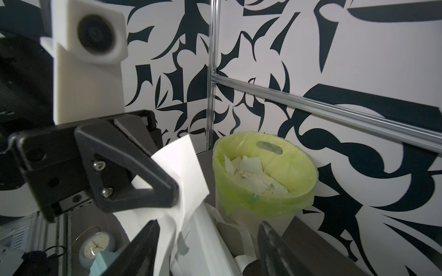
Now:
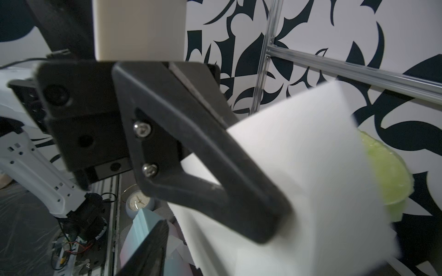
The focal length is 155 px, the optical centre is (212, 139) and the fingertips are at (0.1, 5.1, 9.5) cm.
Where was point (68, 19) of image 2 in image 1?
[15, 89]
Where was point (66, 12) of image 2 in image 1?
[14, 84]
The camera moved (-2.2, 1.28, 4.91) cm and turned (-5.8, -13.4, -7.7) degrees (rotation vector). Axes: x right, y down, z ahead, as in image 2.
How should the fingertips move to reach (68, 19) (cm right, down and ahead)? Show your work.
Same point in image 1: (15, 89)
Lens distortion: small, but non-square pixels can throw off triangulation
Depth by eye ≈ 10.9 cm
Right of the camera ≈ -10.2 cm
Down from the camera ≈ -7.9 cm
Offset = (right, down, depth) − fingertips = (-10.2, -7.9, 10.9) − (0.1, 5.1, 9.5) = (-10.3, -13.0, 1.4) cm
Between the fingers? no
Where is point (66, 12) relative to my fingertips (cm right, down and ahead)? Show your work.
Same point in image 1: (14, 84)
Lens distortion: small, but non-square pixels can throw off triangulation
Depth by eye ≈ 10.7 cm
Right of the camera ≈ -10.1 cm
Down from the camera ≈ -8.2 cm
Offset = (right, down, depth) − fingertips = (-10.1, -8.2, 10.7) − (0.1, 5.1, 9.5) = (-10.2, -13.3, 1.2) cm
Between the fingers? no
